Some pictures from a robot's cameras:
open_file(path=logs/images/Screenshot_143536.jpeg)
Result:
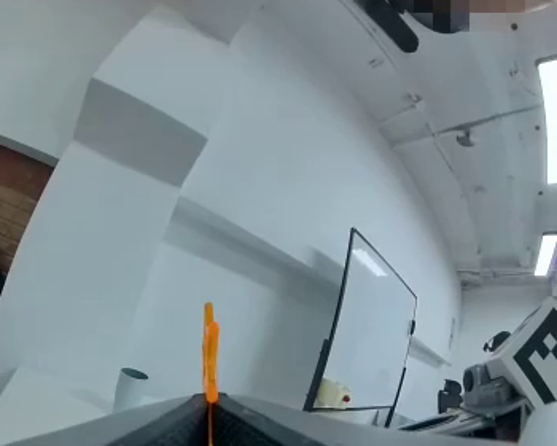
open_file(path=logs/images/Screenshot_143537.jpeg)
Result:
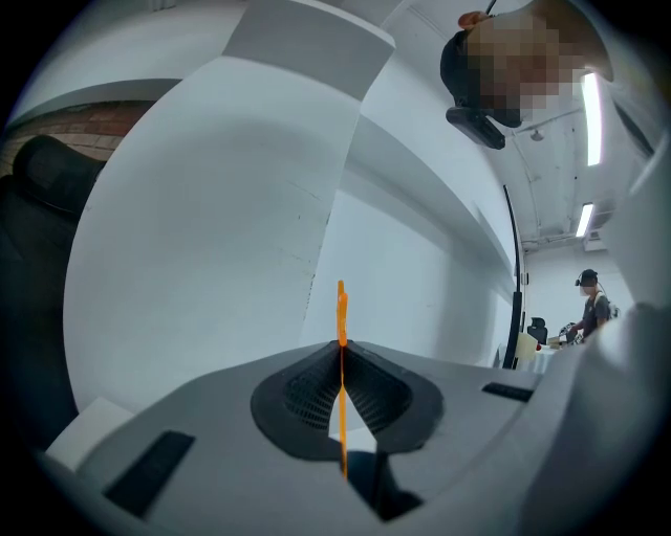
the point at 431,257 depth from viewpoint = 0.65 m
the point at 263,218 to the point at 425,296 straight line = 0.65 m
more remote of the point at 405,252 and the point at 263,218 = The point at 405,252
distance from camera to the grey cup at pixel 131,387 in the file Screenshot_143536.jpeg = 0.40 m
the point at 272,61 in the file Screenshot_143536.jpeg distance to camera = 1.46 m
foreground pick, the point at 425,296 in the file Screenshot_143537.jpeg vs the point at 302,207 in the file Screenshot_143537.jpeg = The point at 302,207 in the file Screenshot_143537.jpeg
